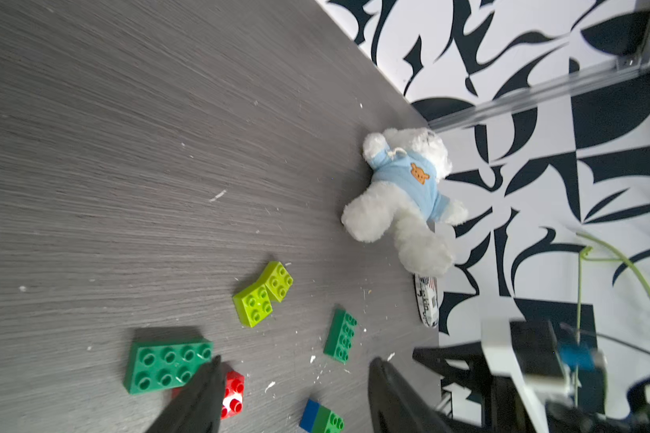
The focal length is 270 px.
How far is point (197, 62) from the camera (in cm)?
27.7
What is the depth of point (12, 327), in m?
0.171
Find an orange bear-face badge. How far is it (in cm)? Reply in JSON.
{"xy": [417, 172], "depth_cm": 46.2}
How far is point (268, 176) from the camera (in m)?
0.333
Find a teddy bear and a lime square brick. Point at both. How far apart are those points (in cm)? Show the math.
Teddy bear: pixel (402, 201), depth ≈ 44.6 cm
Lime square brick: pixel (251, 300), depth ≈ 27.5 cm
Offset across the image ≈ 25.3 cm
Depth offset = 44.6 - 27.5 = 17.1 cm
Distance = √(offset across the image² + depth offset²) = √(25.3² + 17.1²) = 30.5 cm
